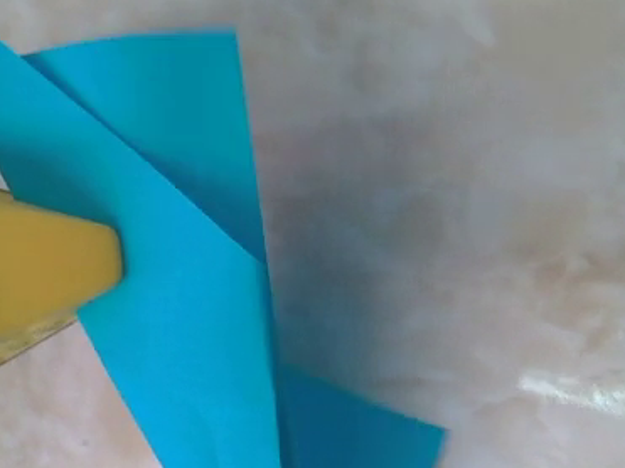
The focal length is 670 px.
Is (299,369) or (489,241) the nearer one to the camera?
(489,241)

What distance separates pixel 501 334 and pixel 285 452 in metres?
0.084

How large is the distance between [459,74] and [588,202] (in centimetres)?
6.6

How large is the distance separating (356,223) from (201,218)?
4.06 inches

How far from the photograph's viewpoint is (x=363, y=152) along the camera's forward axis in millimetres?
253

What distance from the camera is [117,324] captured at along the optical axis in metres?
0.158

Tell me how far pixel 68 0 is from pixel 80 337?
225 mm

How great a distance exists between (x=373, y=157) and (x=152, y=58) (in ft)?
0.348

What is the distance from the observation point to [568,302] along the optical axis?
0.631ft

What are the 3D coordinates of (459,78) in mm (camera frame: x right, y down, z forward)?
(49, -52, 234)

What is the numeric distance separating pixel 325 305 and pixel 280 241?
1.46 inches

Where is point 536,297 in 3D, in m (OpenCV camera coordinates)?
(0.066, 0.019, 0.198)

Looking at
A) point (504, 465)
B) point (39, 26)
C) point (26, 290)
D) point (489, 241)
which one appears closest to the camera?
point (26, 290)

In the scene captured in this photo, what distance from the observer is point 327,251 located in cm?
25.4

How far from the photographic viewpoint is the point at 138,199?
0.157 m

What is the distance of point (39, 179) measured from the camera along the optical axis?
16.5 centimetres

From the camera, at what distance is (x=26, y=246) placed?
138 mm

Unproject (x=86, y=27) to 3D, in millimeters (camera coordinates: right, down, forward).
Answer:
(-138, -125, 413)

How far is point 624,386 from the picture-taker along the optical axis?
17.7 centimetres

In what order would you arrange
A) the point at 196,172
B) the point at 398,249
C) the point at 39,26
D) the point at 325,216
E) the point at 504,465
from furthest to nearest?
the point at 39,26 → the point at 325,216 → the point at 398,249 → the point at 504,465 → the point at 196,172

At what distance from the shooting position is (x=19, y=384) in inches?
15.25

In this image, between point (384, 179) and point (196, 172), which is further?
point (384, 179)
